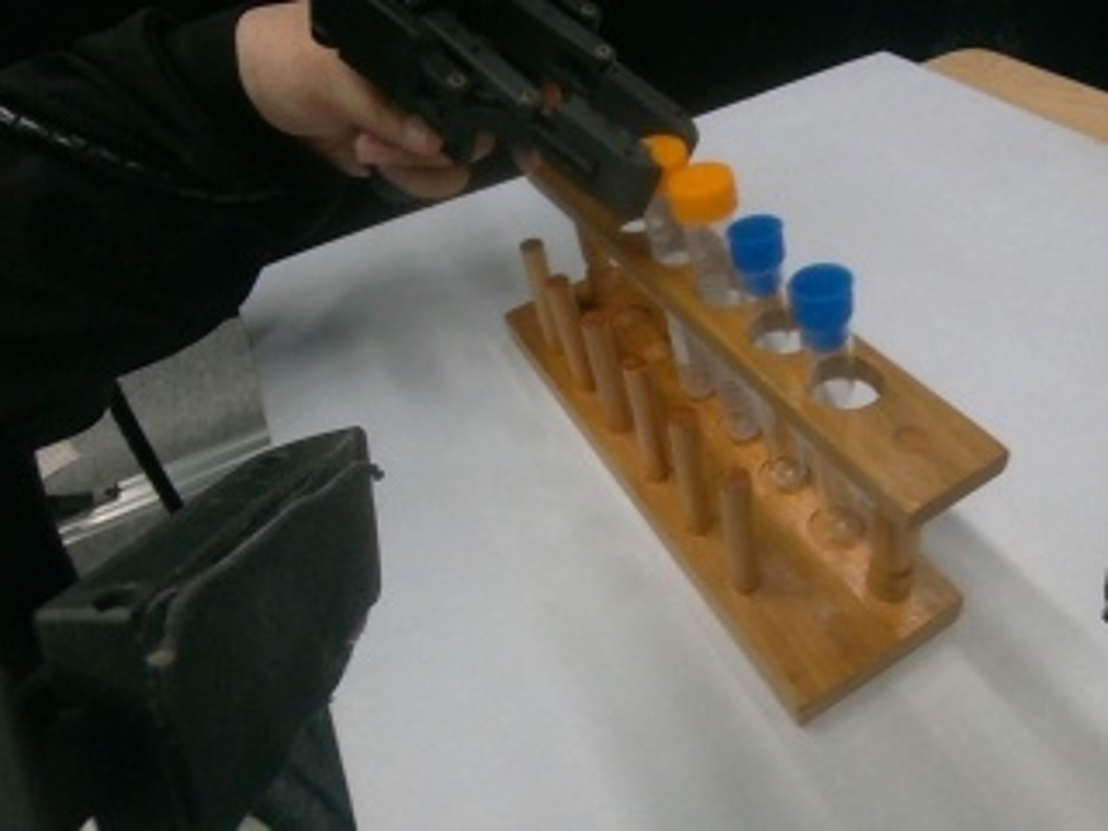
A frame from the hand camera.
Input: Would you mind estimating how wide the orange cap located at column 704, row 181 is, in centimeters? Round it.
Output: approx. 2 cm
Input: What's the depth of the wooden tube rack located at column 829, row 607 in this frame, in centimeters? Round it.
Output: approx. 25 cm
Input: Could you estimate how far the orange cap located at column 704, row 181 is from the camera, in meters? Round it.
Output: approx. 0.23 m
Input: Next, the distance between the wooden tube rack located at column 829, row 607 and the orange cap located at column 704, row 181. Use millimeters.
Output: approx. 141 mm
